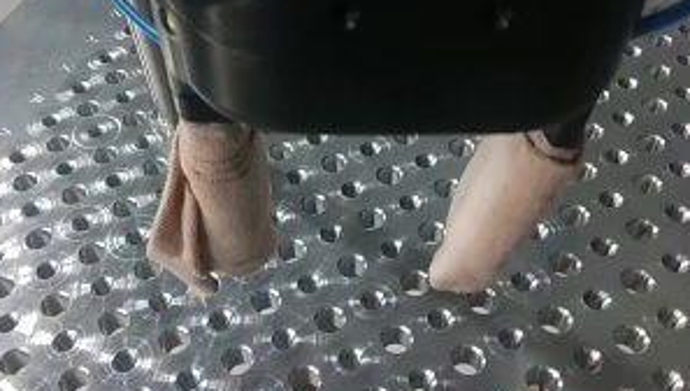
Which is the closer of the two, the point at column 412, row 359 or the point at column 688, row 75?

point at column 412, row 359

Which is the closer of the two, the point at column 175, row 375 or the point at column 414, row 180?

point at column 175, row 375

Find the depth of the point at column 584, row 271. Report lengths in m. Number only.

0.211

